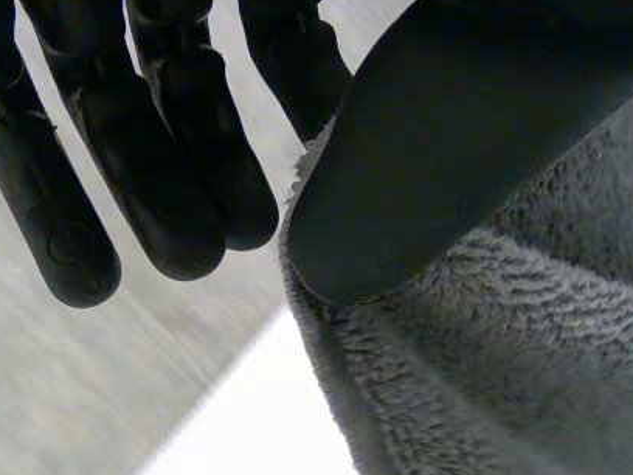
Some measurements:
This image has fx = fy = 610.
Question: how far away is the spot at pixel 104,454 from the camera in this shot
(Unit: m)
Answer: 0.71 metres

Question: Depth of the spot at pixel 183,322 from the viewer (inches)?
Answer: 31 inches

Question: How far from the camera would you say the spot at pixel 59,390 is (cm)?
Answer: 69 centimetres

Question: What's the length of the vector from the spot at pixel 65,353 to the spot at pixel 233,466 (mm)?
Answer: 246 millimetres

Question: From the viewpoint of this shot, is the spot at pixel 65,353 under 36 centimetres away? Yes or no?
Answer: no

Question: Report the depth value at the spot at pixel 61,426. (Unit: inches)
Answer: 27 inches

